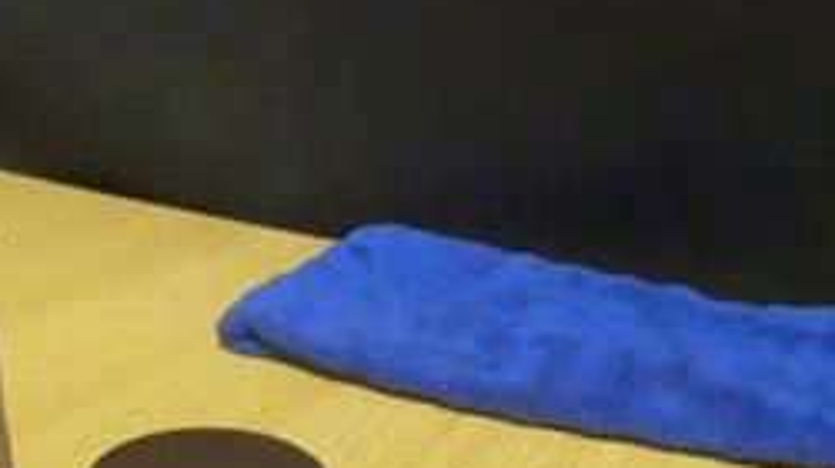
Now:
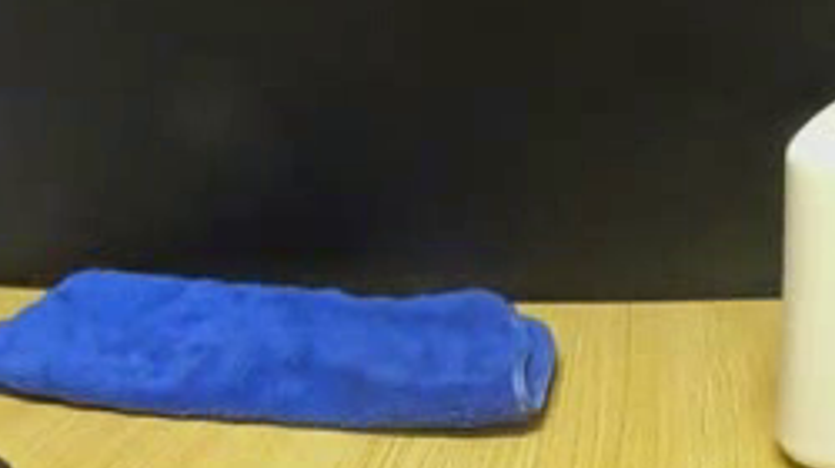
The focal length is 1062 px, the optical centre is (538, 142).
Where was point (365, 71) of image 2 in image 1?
[769, 48]
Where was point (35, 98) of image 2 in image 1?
[353, 25]
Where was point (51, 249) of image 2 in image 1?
[330, 192]
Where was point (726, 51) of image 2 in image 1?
out of view
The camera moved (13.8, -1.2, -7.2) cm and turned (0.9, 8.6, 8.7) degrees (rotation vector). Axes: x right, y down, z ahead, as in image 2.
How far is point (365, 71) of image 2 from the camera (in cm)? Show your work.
In image 1: (769, 48)
Lens distortion: too large to triangulate
Depth by eye ≈ 65.8 cm
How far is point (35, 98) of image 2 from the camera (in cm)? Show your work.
In image 1: (353, 25)
Lens distortion: too large to triangulate
Depth by eye ≈ 70.9 cm
